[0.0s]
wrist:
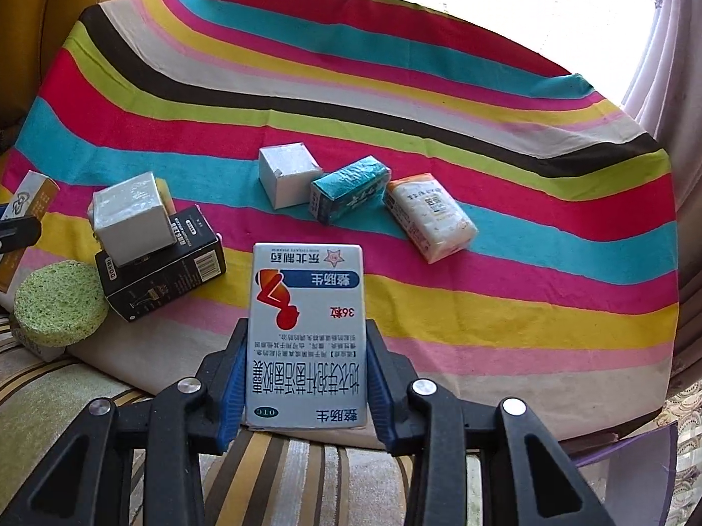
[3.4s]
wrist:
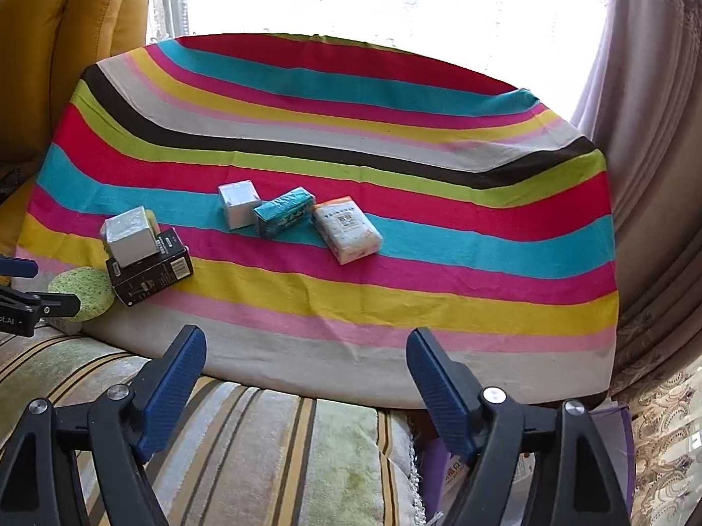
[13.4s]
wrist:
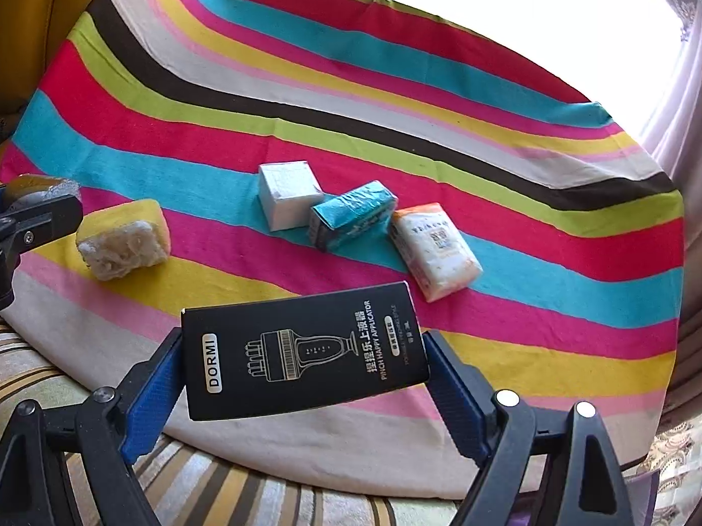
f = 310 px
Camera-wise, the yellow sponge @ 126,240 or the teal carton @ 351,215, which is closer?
yellow sponge
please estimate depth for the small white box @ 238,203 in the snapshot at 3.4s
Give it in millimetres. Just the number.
337
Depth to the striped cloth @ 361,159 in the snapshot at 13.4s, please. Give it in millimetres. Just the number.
322
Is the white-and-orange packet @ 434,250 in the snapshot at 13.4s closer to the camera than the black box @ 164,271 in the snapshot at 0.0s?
no
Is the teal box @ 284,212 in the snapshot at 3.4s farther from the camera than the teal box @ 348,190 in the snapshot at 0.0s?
yes
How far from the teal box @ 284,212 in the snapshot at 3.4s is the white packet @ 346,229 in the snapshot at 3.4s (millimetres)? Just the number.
70
